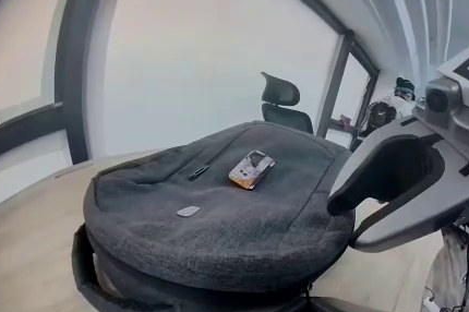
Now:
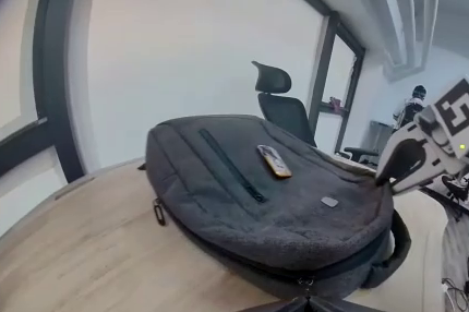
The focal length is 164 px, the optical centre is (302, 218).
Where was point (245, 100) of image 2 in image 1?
[253, 110]
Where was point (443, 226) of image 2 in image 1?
[435, 251]
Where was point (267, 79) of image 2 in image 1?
[275, 90]
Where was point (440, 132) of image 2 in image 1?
moved
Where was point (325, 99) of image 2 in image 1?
[335, 117]
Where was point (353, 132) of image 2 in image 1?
hidden
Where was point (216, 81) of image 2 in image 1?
[226, 88]
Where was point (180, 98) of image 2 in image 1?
[189, 101]
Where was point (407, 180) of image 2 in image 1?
moved
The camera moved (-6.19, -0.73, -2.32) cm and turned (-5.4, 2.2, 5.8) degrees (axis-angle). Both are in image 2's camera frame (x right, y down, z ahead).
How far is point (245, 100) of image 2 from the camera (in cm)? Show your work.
Match in image 1: (253, 110)
Lens distortion: too large to triangulate
Depth by eye ≈ 82.1 cm
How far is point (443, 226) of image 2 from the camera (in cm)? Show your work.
Match in image 1: (435, 251)
Lens distortion: too large to triangulate
Depth by eye ≈ 30.0 cm
